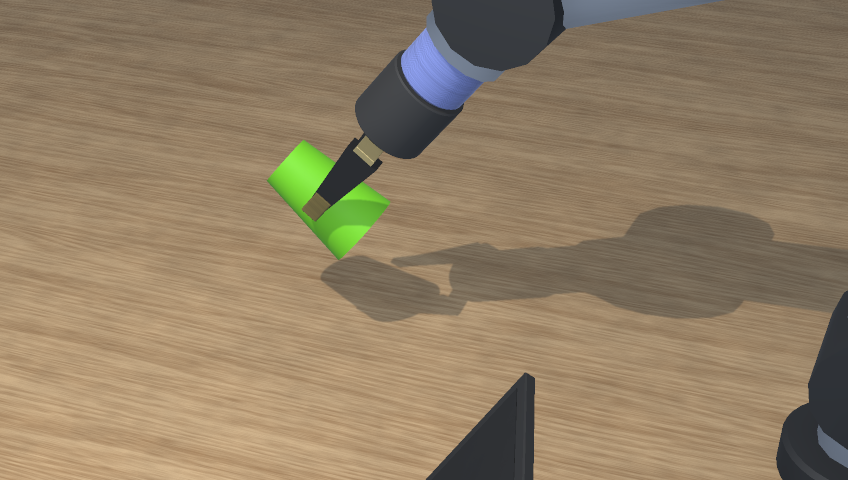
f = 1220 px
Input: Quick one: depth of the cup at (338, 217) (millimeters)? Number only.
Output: 1087
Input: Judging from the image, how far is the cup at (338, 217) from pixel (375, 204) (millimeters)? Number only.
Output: 36
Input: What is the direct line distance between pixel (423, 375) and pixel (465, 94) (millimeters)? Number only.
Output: 270
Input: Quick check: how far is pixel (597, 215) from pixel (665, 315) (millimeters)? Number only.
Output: 207
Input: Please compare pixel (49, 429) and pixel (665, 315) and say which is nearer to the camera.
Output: pixel (49, 429)
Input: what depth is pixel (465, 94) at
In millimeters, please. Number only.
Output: 996
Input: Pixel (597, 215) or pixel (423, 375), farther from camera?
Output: pixel (597, 215)
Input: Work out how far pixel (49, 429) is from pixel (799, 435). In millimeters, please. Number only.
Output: 623
